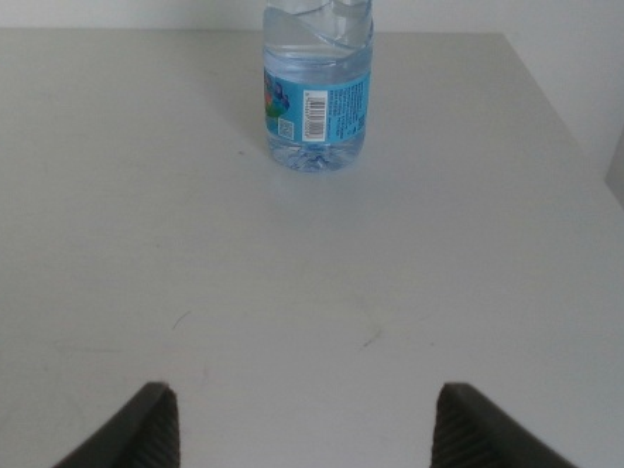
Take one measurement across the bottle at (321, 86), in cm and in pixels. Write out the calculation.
Real size ~ 6.3 cm
Edge pixels: (264, 86), (369, 86)
Size in the image = 369 - 264 = 105 px
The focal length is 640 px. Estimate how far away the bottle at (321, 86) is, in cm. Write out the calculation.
Distance from the camera = focal length * real size / size in the image = 640 * 6.3 / 105 = 38.4 cm
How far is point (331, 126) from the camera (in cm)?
38.3
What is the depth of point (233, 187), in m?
0.40
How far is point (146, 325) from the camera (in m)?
0.31
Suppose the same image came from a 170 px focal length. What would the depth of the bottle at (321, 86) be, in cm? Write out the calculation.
Distance from the camera = focal length * real size / size in the image = 170 * 6.3 / 105 = 10.2 cm
